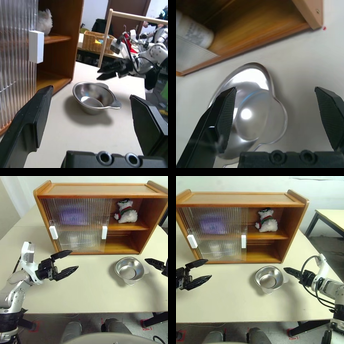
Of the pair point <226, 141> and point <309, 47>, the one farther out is point <309, 47>.
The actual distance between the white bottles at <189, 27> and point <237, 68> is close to 164 mm.
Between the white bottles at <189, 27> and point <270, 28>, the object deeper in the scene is the white bottles at <189, 27>.
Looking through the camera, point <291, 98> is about 173 mm away.
